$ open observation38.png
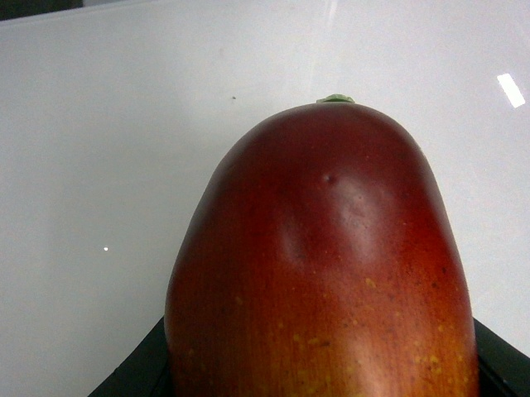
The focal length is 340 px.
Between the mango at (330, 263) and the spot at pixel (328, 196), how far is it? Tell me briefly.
~1.3 centimeters
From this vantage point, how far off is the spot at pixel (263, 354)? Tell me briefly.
Approximately 5.7 centimeters.
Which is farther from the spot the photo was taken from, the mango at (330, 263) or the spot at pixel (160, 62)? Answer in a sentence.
I think the spot at pixel (160, 62).
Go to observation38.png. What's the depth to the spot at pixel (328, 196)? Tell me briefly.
6.4 centimeters or so.
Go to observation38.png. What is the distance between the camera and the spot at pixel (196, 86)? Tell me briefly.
Approximately 12.9 centimeters.
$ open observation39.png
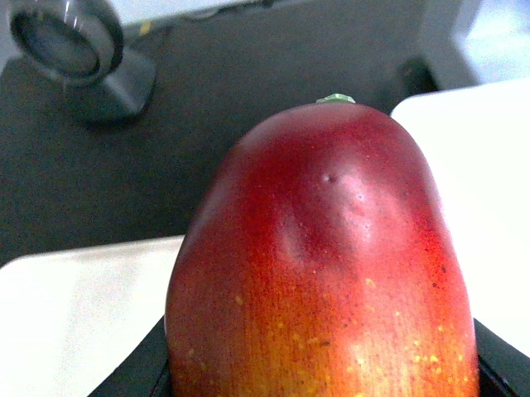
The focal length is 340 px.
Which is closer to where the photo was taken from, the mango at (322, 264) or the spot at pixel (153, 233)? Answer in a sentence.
The mango at (322, 264) is nearer.
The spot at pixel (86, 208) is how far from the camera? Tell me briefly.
Maybe 32.5 centimeters.
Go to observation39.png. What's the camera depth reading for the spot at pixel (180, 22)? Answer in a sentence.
Its depth is about 47.4 centimeters.
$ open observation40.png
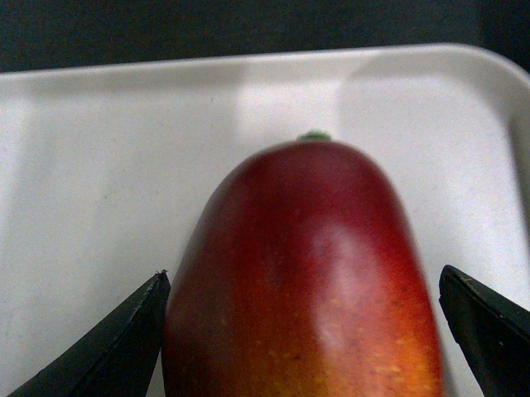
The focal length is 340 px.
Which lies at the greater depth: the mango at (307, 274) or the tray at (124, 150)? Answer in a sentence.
It would be the tray.
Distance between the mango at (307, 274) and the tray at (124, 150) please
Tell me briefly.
Around 9.8 centimeters.
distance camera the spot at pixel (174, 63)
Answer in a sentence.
I'd estimate 13.1 centimeters.
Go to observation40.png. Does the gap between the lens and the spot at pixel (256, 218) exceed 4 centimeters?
Yes
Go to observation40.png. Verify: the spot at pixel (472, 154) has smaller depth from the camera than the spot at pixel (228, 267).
No
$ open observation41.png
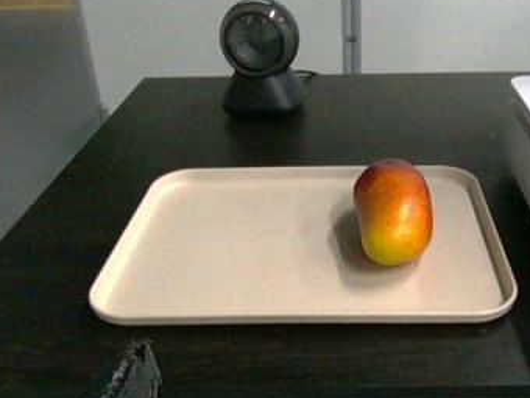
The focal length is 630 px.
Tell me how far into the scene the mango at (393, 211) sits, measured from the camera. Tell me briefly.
Around 45.2 centimeters.
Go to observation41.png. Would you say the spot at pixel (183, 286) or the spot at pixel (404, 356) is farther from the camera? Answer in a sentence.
The spot at pixel (183, 286) is the farther one.
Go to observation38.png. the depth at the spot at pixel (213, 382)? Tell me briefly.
Depth: 6.1 centimeters.
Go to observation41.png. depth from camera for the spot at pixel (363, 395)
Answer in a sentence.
Its depth is about 37.2 centimeters.
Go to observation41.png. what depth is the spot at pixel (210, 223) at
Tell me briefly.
Close to 55.2 centimeters.
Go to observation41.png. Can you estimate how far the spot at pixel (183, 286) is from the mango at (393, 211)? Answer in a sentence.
The distance is about 16.6 centimeters.
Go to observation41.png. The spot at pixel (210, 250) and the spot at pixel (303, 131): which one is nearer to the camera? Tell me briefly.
The spot at pixel (210, 250), I think.
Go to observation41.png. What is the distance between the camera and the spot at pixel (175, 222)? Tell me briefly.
56.0 centimeters or so.
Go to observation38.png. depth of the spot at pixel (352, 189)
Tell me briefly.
6.5 centimeters or so.
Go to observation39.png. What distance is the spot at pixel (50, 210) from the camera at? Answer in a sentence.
It's roughly 33.1 centimeters from the lens.
